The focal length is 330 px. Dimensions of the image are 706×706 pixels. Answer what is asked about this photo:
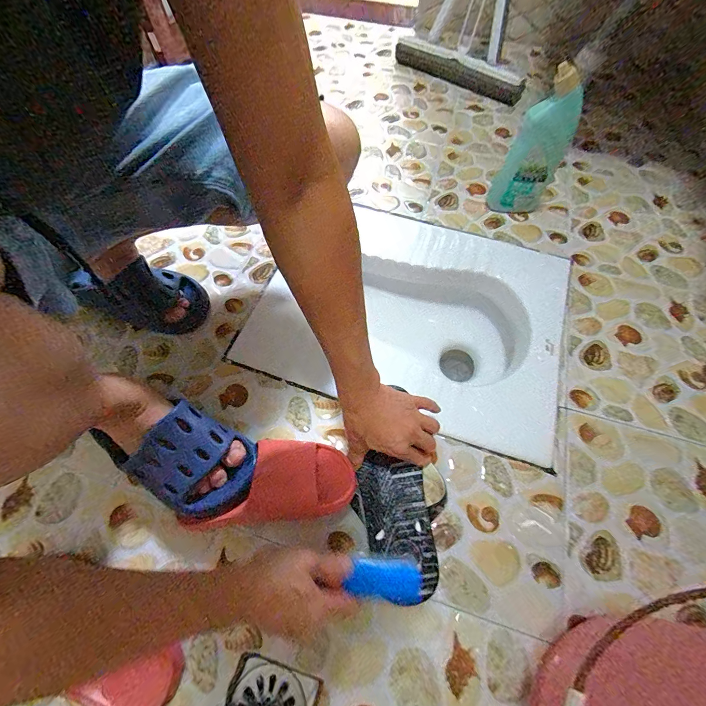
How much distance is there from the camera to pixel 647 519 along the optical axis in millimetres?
447

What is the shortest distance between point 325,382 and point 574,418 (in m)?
0.384

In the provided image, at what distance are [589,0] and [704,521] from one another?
3.997 ft

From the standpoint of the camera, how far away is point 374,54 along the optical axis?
1027mm

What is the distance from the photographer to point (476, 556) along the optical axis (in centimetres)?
42.9

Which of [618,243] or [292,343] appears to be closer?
[292,343]

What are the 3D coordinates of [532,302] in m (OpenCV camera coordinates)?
(0.323, -0.091, 0.597)

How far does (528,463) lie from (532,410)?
0.086 meters

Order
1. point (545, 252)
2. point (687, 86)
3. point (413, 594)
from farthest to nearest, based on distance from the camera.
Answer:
point (687, 86) > point (545, 252) > point (413, 594)

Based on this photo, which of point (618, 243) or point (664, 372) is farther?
point (618, 243)

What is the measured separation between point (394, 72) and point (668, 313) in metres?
0.963

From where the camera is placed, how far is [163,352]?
0.549 meters

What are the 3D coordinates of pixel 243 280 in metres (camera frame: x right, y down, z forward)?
(-0.205, -0.136, 0.623)

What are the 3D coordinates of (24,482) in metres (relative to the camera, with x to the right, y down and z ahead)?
(-0.449, 0.177, 0.455)

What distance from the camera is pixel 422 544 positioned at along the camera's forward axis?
41.6 cm

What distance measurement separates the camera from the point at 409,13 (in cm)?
130.0

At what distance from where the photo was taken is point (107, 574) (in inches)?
10.41

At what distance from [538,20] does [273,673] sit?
1619mm

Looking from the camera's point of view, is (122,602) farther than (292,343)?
No

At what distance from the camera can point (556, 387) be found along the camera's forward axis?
1.750 ft

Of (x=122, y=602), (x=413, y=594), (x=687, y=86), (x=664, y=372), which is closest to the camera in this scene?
(x=122, y=602)

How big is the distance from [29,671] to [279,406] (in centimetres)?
33.9

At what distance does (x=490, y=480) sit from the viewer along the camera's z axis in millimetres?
469
